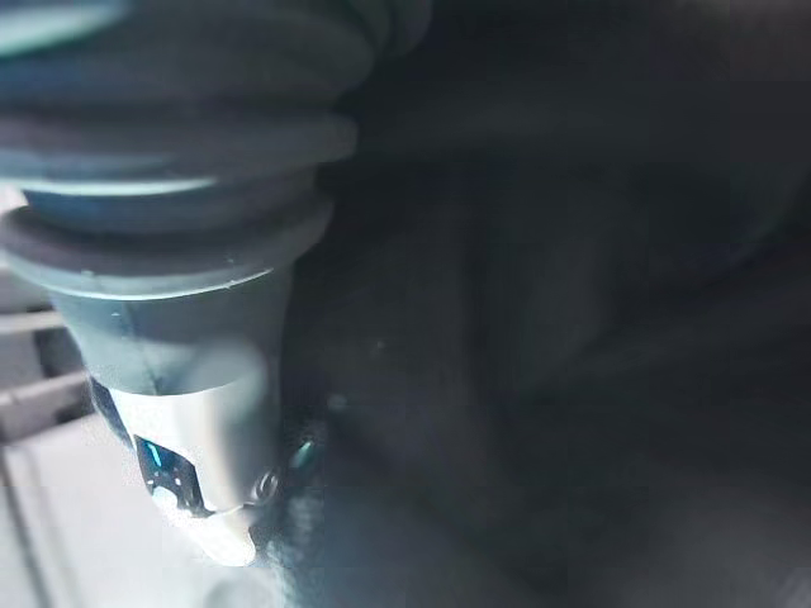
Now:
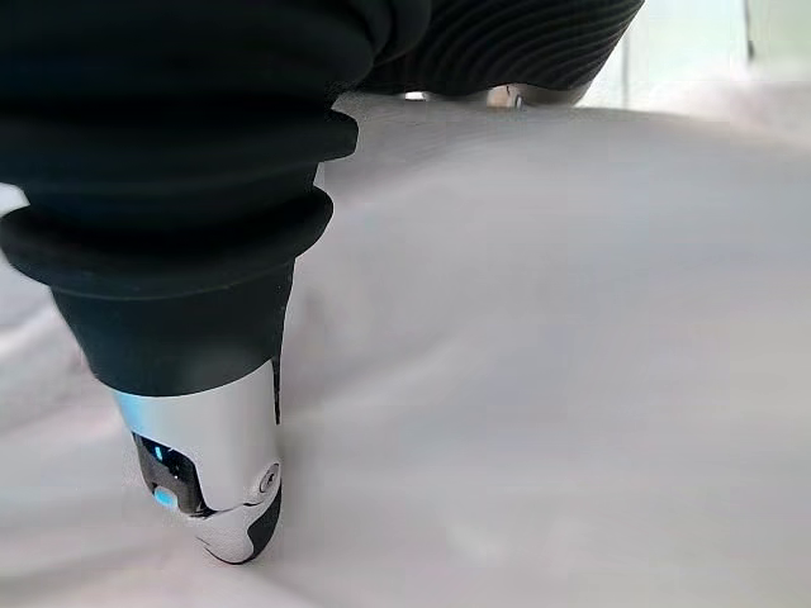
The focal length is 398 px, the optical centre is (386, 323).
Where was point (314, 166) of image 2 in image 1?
on the gripper
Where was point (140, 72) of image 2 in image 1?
on the gripper
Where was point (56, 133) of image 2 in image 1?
on the gripper
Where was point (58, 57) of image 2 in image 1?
on the gripper
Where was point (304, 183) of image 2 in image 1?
on the gripper
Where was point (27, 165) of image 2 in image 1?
on the gripper
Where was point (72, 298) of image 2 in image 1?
on the gripper
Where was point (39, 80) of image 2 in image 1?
on the gripper
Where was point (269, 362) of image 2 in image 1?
on the gripper
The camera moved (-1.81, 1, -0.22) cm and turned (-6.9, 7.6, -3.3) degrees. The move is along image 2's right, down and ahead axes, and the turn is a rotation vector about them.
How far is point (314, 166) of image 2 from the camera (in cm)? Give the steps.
Match in image 1: it moves with the camera, so can't triangulate
Estimated depth ≈ 6.5 cm
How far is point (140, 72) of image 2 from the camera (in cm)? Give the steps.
Match in image 1: it moves with the camera, so can't triangulate
Estimated depth ≈ 4.1 cm
